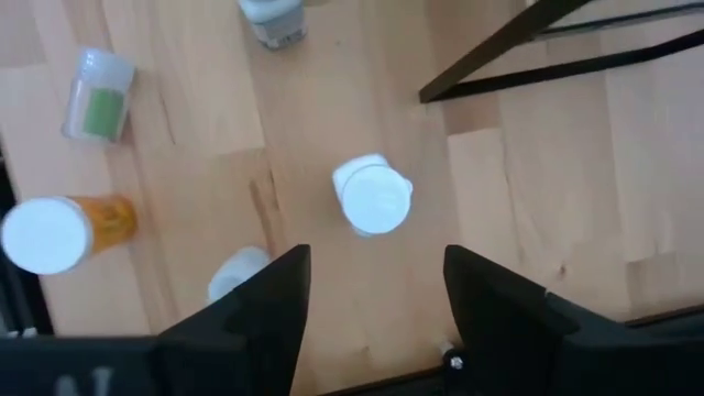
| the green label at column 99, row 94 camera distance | 9.2 inches. |
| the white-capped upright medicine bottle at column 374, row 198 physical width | 1.6 inches. |
